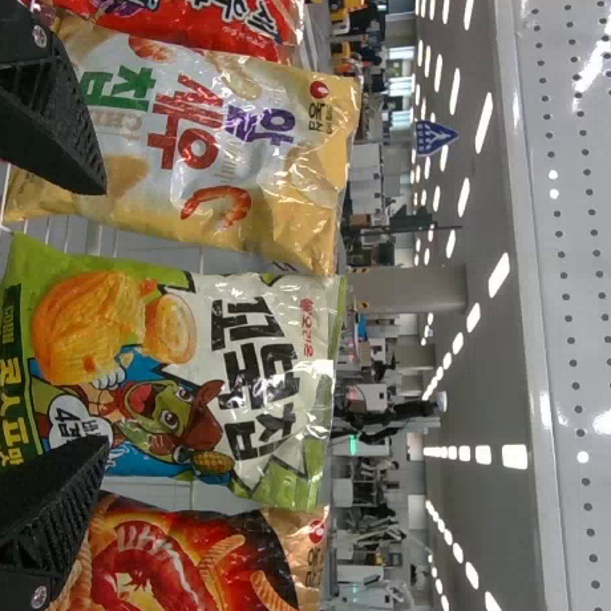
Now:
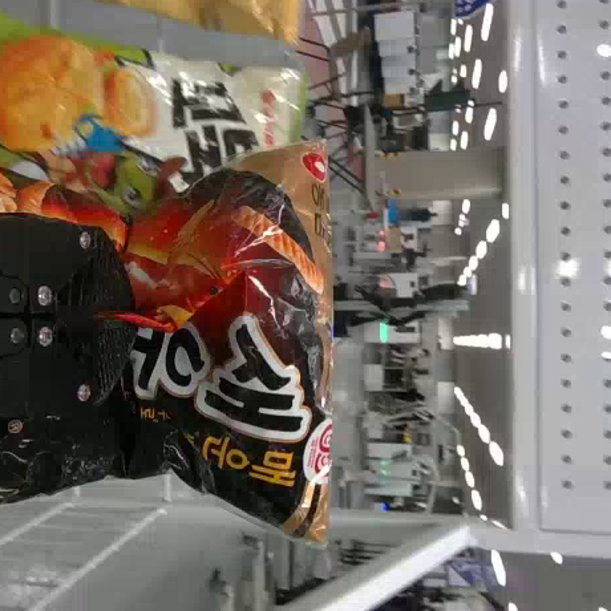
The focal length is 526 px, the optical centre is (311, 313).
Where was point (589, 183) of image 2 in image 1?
[596, 409]
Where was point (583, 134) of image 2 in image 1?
[587, 363]
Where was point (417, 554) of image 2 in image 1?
out of view
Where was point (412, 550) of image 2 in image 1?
out of view
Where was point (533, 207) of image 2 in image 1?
[546, 431]
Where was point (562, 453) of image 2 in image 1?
out of view
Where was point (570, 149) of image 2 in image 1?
[576, 376]
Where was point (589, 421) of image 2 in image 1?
out of view
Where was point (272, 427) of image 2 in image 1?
out of view
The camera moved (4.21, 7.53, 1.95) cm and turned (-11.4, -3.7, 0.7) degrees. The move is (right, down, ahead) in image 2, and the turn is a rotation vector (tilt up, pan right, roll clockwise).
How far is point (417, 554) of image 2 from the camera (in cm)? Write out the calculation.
Match in image 1: out of view, so can't triangulate
Depth ≈ 29.8 cm
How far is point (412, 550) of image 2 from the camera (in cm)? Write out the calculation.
Match in image 1: out of view, so can't triangulate
Depth ≈ 30.1 cm
